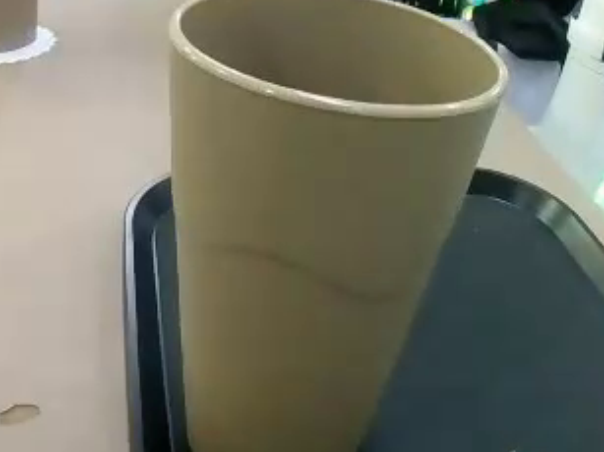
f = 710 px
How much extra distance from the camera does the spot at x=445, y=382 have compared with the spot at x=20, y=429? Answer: Around 4.9 cm, I think.
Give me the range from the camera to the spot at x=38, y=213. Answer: That's 36.1 cm.
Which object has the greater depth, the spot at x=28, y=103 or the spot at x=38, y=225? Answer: The spot at x=28, y=103, by depth.
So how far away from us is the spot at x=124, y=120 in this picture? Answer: I'd estimate 45.8 cm.
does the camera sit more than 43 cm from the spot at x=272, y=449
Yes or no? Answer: No
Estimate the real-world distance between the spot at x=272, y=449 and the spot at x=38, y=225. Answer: Around 20.0 cm, point to point.
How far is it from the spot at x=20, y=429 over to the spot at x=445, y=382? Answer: I get 17.6 cm.
